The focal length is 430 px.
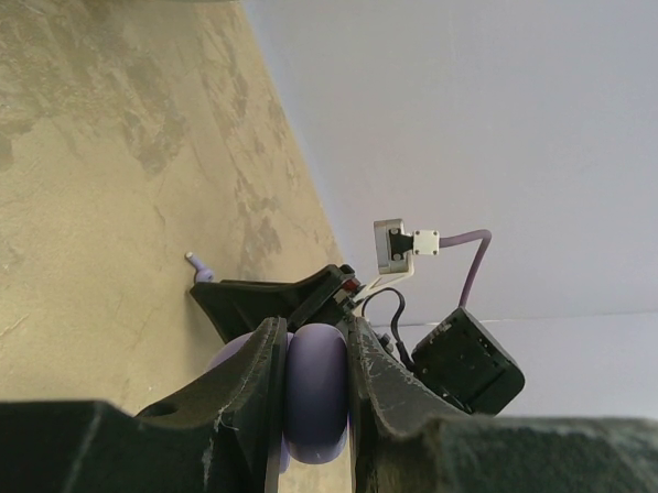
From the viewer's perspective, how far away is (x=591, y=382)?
84.3 cm

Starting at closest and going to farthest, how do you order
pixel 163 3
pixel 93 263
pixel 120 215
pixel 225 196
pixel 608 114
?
pixel 93 263
pixel 120 215
pixel 163 3
pixel 225 196
pixel 608 114

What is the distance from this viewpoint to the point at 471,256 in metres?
0.843

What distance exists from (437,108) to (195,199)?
1.277ft

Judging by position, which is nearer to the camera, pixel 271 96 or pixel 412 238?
pixel 412 238

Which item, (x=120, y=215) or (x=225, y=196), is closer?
(x=120, y=215)

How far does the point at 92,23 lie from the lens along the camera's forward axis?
28.3 centimetres

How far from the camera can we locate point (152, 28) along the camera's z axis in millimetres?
342

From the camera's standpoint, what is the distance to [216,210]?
407 millimetres

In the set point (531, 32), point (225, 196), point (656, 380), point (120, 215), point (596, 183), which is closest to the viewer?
point (120, 215)

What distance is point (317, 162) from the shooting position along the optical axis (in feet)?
2.292

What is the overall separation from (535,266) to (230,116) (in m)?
0.668

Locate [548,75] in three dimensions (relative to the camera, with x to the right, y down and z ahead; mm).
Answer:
(288, -225, 554)

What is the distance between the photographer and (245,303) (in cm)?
33.3

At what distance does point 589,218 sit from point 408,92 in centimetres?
40.3

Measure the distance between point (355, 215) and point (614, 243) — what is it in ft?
1.578

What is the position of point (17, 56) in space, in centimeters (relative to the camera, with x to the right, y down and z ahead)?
(-16.5, -10.1, 23.1)

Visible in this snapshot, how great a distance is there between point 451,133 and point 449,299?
0.439 meters

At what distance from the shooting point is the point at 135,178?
0.306m

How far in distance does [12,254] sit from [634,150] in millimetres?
750

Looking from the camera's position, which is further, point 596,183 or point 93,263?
point 596,183

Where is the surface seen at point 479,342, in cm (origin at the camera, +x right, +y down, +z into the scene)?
(10.7, 6.9, 30.0)

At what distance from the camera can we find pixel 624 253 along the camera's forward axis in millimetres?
787
